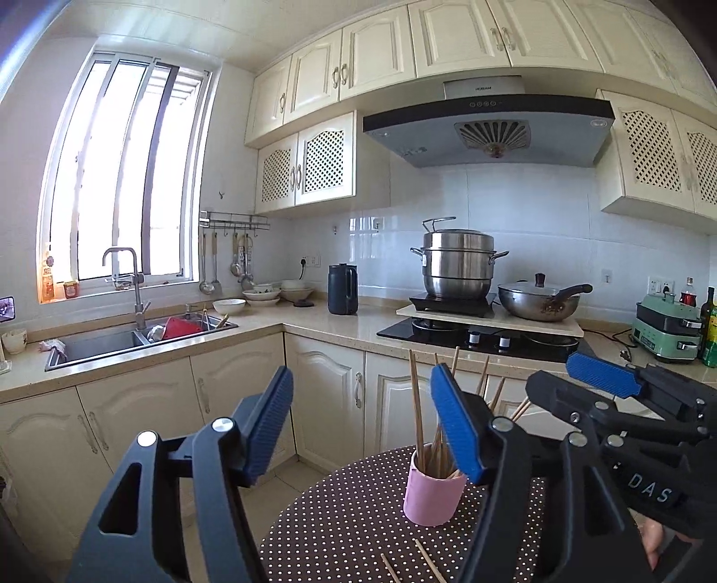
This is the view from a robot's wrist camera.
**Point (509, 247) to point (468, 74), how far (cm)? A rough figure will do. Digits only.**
83

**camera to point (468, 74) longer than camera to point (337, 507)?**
yep

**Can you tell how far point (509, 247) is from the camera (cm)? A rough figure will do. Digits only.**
120

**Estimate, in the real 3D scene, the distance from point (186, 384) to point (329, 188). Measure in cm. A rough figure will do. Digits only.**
108

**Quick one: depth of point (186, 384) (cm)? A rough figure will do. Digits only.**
79

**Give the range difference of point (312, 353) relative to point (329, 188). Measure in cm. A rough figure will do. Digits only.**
-18

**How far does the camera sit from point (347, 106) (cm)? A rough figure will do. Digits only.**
109

